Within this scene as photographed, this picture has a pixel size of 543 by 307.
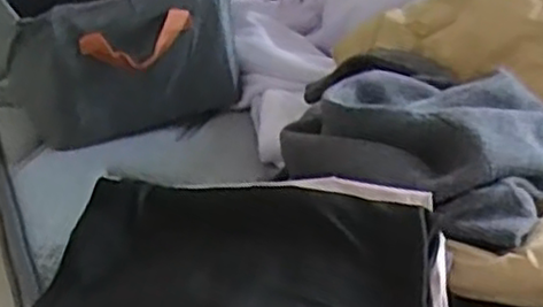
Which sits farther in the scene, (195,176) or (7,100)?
(7,100)

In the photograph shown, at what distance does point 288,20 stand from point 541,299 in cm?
74.0

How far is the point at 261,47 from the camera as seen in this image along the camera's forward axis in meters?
1.157

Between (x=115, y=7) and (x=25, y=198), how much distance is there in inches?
10.11

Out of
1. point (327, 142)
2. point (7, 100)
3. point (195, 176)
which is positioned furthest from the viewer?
point (7, 100)

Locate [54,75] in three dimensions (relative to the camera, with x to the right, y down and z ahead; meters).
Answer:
(-0.270, -0.097, 0.982)

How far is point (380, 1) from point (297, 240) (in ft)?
2.168

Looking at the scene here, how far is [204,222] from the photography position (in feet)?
2.033

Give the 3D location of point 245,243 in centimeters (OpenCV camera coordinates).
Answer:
(-2.0, 6.7, 59.7)

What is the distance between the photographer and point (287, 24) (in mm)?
1271

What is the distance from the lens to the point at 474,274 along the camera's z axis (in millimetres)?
638

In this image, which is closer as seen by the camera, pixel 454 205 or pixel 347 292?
pixel 347 292

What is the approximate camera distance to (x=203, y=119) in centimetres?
110.4

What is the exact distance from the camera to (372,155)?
0.688 meters

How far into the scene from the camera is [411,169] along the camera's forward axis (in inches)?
26.26

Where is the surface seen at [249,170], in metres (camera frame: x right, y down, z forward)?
(-0.026, 0.020, 0.946)

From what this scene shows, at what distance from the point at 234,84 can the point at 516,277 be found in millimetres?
571

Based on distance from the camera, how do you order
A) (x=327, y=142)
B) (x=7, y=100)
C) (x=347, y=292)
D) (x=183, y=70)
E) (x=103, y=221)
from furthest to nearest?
(x=7, y=100) → (x=183, y=70) → (x=327, y=142) → (x=103, y=221) → (x=347, y=292)

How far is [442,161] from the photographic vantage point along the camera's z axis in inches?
27.20

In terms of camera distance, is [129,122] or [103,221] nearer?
[103,221]

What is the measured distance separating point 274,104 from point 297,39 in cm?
19.8

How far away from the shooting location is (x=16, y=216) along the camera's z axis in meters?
0.913

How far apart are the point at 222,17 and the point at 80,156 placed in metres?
0.261
